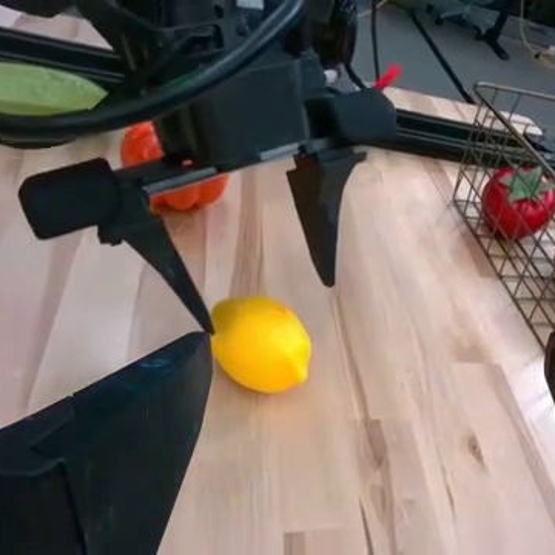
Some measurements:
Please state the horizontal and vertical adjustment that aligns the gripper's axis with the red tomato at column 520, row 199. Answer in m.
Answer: right by 0.151 meters / down by 0.043 meters
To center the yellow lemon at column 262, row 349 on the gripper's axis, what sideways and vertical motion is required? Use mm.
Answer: left by 57 millimeters / down by 81 millimeters
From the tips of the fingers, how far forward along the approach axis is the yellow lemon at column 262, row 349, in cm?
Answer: ~15.1 centimeters
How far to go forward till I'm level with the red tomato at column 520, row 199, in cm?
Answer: ~36.7 centimeters
